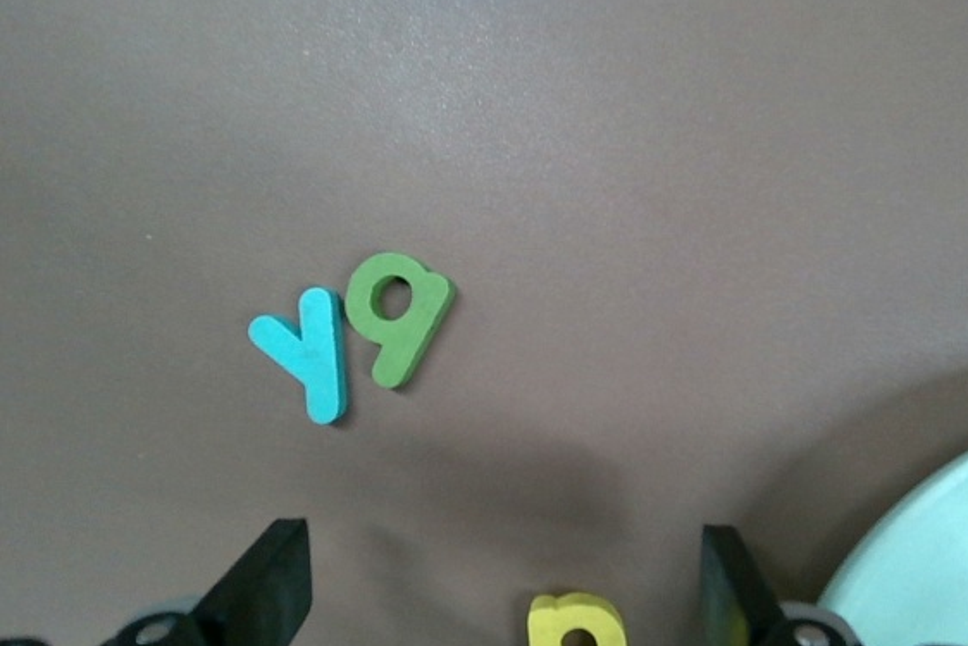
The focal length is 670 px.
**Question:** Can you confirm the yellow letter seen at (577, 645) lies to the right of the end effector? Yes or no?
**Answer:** Yes.

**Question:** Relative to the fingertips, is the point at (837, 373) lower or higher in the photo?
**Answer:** In the photo, the point at (837, 373) appears higher than the fingertips.

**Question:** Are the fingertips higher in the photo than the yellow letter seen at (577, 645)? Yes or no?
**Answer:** Yes.

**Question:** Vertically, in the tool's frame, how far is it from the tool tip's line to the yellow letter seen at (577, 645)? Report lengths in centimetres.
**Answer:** Approximately 3.4 centimetres down.

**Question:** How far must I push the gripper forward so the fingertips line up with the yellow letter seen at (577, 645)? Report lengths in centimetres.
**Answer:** About 0.9 centimetres along the axis.

